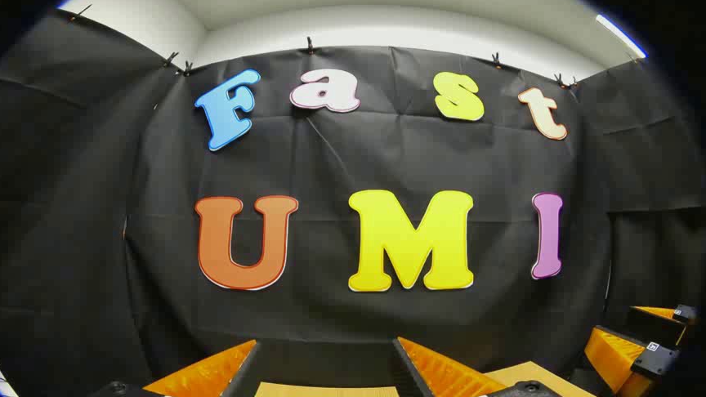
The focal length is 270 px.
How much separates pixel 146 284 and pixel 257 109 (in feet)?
2.460

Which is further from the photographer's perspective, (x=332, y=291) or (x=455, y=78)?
(x=455, y=78)

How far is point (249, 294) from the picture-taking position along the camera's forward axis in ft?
2.047

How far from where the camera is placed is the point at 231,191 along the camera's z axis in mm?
732

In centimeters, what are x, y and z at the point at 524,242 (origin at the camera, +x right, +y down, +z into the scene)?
(52.9, 12.7, 67.0)

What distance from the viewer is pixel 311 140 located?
0.791 metres

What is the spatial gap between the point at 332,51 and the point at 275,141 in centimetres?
54.1

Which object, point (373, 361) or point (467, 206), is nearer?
point (373, 361)

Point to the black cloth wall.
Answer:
(384,315)

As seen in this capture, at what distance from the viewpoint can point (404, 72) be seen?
2.955 ft

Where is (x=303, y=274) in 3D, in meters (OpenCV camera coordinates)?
(-0.131, 0.229, 0.658)

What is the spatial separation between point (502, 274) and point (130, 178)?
1227mm

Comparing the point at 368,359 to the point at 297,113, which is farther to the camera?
the point at 297,113

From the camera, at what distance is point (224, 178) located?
74.3 centimetres

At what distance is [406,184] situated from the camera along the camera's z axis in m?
0.756

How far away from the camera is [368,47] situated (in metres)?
0.944

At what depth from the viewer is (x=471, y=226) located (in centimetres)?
70.9

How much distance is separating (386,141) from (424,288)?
0.508 m
